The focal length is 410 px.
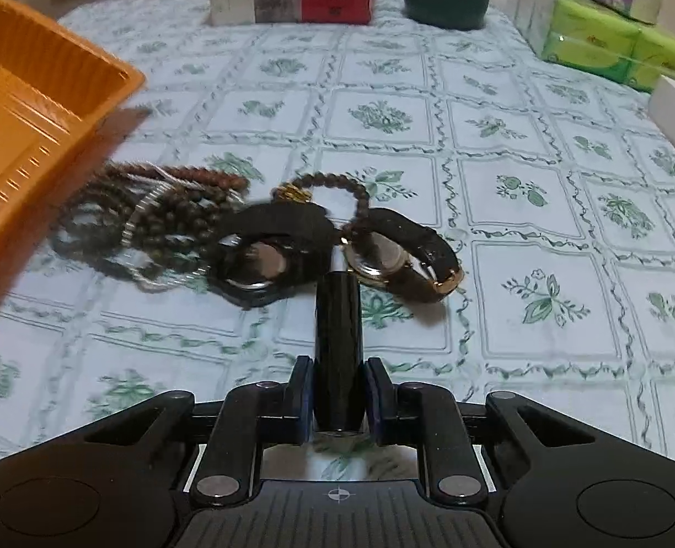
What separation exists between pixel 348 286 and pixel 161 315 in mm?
104

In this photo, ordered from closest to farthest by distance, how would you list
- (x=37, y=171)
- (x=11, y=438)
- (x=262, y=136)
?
(x=11, y=438), (x=37, y=171), (x=262, y=136)

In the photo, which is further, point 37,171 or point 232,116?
point 232,116

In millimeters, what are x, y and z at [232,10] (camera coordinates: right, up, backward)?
(-141, 353, -457)

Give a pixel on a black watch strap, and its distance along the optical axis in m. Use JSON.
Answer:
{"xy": [289, 222], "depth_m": 0.180}

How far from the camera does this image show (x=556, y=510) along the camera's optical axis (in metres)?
0.047

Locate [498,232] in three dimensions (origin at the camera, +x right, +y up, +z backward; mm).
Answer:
(96, 25, -231)

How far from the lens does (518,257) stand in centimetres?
21.9

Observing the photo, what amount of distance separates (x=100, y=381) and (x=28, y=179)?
0.469ft

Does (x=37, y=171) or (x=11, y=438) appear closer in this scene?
(x=11, y=438)

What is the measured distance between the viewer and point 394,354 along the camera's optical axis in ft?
0.604

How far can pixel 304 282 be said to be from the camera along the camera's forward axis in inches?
8.24

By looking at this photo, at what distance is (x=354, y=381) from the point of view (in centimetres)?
12.5

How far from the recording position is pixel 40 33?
0.811ft

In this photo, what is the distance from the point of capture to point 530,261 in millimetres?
217

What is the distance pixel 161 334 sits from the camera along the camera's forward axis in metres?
0.189

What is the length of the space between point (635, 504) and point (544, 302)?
0.559 feet

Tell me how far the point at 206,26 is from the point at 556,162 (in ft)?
1.537
